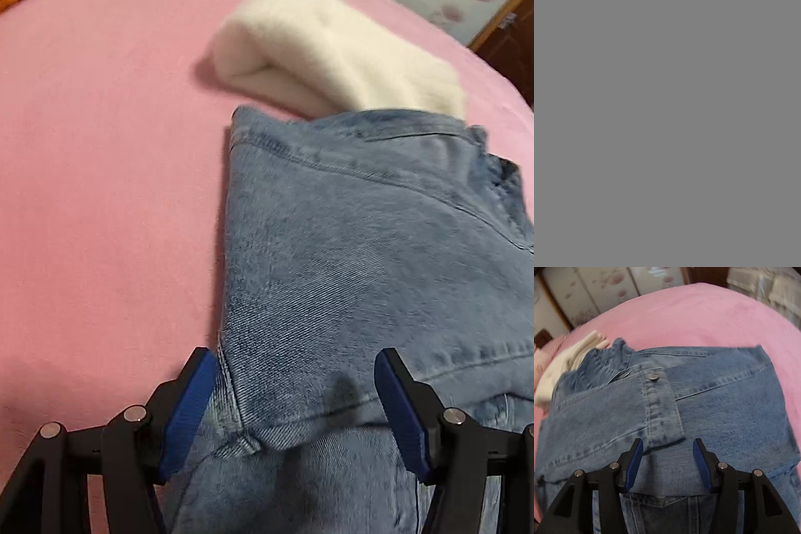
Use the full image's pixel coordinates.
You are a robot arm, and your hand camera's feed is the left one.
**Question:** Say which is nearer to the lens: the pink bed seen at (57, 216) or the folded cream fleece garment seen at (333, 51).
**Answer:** The pink bed.

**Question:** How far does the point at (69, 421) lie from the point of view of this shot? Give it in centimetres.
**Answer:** 10.5 cm.

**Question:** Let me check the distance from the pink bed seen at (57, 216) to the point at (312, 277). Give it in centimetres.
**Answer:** 14.5 cm.

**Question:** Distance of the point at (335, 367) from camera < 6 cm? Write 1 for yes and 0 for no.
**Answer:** 0

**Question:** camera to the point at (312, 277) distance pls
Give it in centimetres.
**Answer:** 14.8 cm.

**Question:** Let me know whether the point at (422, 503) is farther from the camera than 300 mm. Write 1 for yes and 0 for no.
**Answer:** 0

